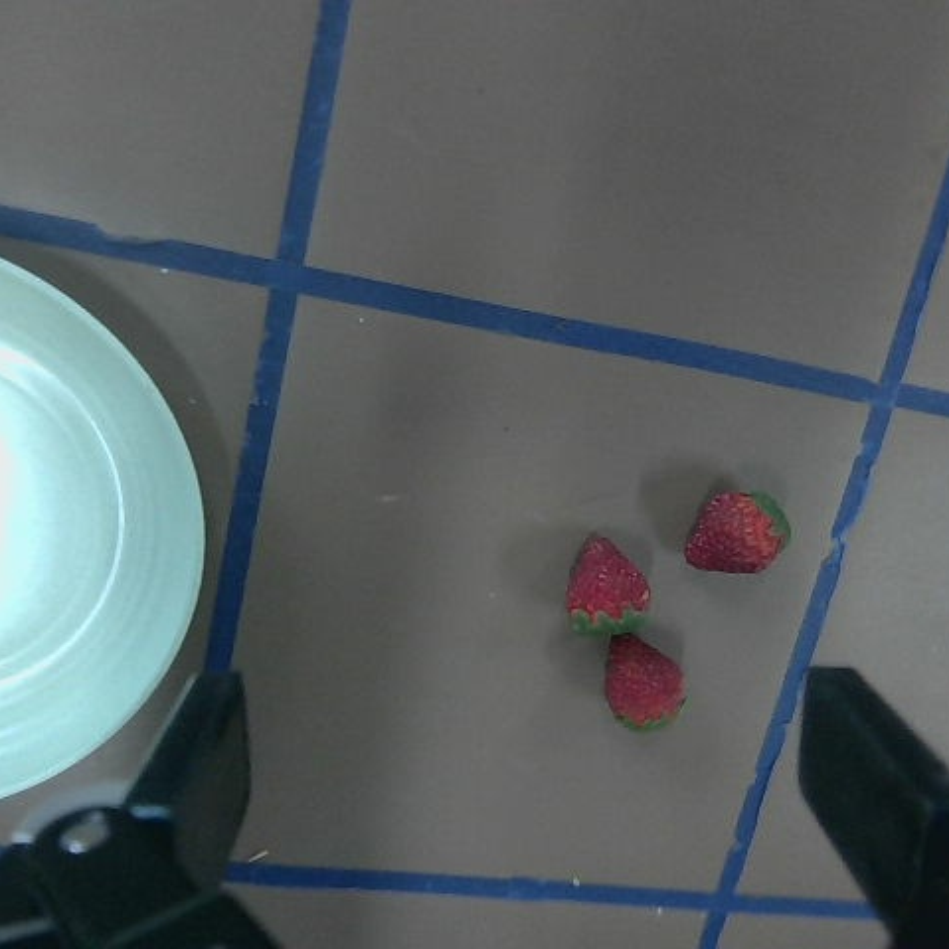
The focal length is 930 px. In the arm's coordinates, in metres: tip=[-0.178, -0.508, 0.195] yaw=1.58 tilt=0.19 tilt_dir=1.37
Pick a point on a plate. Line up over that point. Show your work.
Plate: at (6, 532)
Going straight down, the gripper lands at: (403, 456)
Gap right in the picture ≈ -0.137 m
Gap up in the picture ≈ -0.017 m
Picture right, in the arm's axes = (cos(yaw), sin(yaw)) = (cos(1.58), sin(1.58)) = (-0.009, 1.000)
Picture up, in the arm's axes = (-sin(yaw), cos(yaw)) = (-1.000, -0.009)
Move = gap right × picture right + gap up × picture up = -0.137 × (-0.009, 1.000) + (-0.017) × (-1.000, -0.009) = (0.018, -0.137) m
Goal = tip + move = (-0.178, -0.508) + (0.018, -0.137) = (-0.160, -0.645) m
Length of the move = √(0.018² + (-0.137)²) = 0.138 m
Already lined up (within 0.02 m)? 0.138 ≥ 0.02, so no
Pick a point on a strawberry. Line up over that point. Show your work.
Strawberry: at (740, 534)
Going straight down, the gripper lands at: (403, 456)
Gap right in the picture ≈ 0.122 m
Gap up in the picture ≈ -0.031 m
Picture right, in the arm's axes = (cos(yaw), sin(yaw)) = (cos(1.58), sin(1.58)) = (-0.009, 1.000)
Picture up, in the arm's axes = (-sin(yaw), cos(yaw)) = (-1.000, -0.009)
Move = gap right × picture right + gap up × picture up = 0.122 × (-0.009, 1.000) + (-0.031) × (-1.000, -0.009) = (0.030, 0.122) m
Goal = tip + move = (-0.178, -0.508) + (0.030, 0.122) = (-0.148, -0.386) m
Length of the move = √(0.030² + 0.122²) = 0.126 m
Already lined up (within 0.02 m)? 0.126 ≥ 0.02, so no
